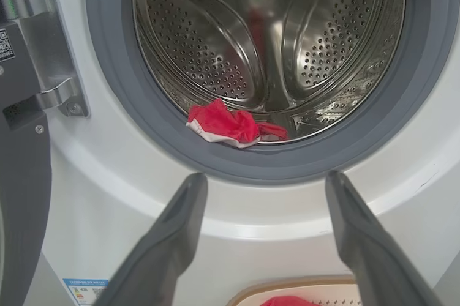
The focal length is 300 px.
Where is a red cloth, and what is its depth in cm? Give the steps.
Location: (217, 123)
Edge pixels: (229, 143), (244, 111)
Span in pixels = sqrt((244 - 229)^2 + (143 - 111)^2) = 35 px
True span: about 4.9 cm
Distance from the camera = focal length * true span / span in pixels = 300 * 4.9 / 35 = 42.0 cm
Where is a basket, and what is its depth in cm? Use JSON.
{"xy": [329, 292], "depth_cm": 43.8}
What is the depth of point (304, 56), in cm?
62.2
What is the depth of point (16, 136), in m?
0.23
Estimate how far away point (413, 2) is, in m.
0.28
